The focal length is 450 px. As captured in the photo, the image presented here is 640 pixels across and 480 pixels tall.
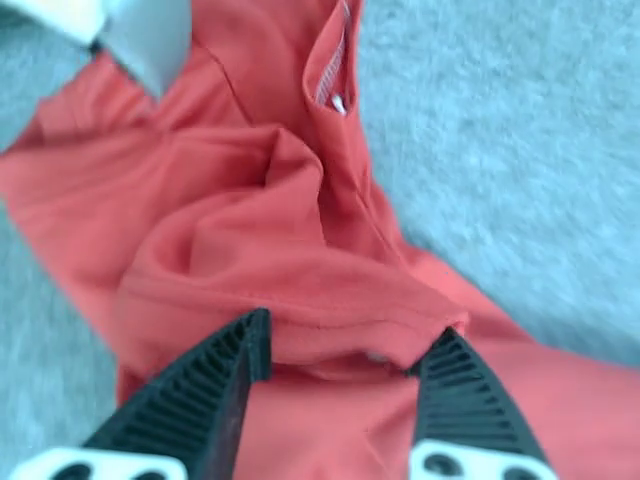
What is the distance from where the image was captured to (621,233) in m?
0.209

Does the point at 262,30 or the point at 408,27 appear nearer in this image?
the point at 262,30

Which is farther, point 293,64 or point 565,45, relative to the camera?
point 565,45

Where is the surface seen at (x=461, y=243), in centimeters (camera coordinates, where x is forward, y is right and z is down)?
(20.6, 6.1, 0.1)

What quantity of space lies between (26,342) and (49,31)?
146 millimetres

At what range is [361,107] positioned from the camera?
214 millimetres

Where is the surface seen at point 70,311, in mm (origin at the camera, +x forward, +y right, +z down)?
(195, -111, 31)

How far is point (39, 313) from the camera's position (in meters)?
0.194

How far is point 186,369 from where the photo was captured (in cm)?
9.7

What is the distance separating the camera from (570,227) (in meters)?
0.209

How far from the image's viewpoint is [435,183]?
20.9cm

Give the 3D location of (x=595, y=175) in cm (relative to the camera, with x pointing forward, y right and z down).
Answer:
(21.3, 12.6, -3.0)

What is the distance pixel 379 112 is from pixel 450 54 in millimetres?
46

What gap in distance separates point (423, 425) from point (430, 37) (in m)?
0.193

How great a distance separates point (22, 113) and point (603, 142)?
0.273 m

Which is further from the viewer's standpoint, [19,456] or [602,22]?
[602,22]

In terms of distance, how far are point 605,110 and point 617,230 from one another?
59mm

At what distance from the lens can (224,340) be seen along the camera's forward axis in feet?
0.363

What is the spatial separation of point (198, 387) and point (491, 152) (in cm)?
17.4

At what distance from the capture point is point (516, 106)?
0.712 ft

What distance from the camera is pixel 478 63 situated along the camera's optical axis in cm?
22.0
